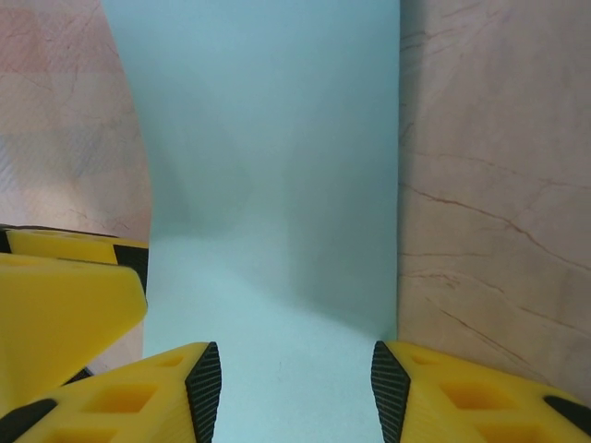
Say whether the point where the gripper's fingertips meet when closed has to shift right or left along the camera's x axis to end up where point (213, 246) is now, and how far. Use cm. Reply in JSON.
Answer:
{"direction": "left", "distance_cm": 2.7}

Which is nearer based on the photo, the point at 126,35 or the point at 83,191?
the point at 126,35

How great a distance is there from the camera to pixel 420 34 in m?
0.06

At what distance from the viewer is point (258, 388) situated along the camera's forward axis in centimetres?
13.0

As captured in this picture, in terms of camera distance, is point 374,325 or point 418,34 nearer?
point 418,34

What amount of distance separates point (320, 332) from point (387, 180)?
1.93 inches

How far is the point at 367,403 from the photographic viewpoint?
0.10 m

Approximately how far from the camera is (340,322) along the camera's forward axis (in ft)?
0.32

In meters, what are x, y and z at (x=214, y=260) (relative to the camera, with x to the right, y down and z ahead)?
(-0.026, 0.013, 0.123)

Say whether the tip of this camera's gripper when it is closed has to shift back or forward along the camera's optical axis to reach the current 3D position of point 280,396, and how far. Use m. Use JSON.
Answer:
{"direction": "forward", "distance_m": 0.031}

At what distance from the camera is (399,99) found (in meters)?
0.07

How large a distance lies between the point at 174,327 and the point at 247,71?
110 mm

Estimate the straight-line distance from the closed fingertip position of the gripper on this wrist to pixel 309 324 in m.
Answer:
0.01

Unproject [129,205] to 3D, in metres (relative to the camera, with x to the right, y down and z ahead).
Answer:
(-0.072, -0.008, 0.162)

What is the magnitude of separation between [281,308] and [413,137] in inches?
2.51

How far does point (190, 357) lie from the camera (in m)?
0.08

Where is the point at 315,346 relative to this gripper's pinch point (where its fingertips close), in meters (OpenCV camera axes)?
(0.006, 0.001, 0.013)

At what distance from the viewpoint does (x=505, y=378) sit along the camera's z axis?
68 mm

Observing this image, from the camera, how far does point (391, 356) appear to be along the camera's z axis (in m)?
0.08

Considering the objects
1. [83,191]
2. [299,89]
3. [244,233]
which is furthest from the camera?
[83,191]

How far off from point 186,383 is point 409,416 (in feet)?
0.14

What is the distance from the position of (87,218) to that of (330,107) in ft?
0.58

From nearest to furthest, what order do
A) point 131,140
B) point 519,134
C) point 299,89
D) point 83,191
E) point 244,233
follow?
point 519,134
point 299,89
point 244,233
point 131,140
point 83,191

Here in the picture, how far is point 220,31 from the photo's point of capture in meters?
0.09

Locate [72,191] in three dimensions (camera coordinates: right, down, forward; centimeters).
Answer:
(-12.5, -1.8, 20.6)
